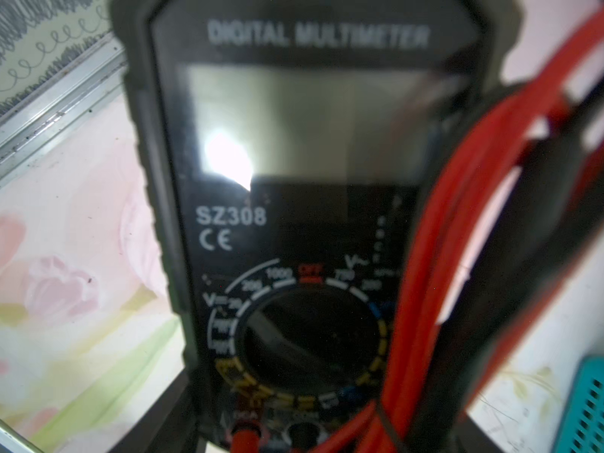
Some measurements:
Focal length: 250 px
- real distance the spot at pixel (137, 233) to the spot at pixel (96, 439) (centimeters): 15.3
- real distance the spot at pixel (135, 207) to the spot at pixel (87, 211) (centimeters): 3.0
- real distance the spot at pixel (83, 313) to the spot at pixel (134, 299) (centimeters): 3.4
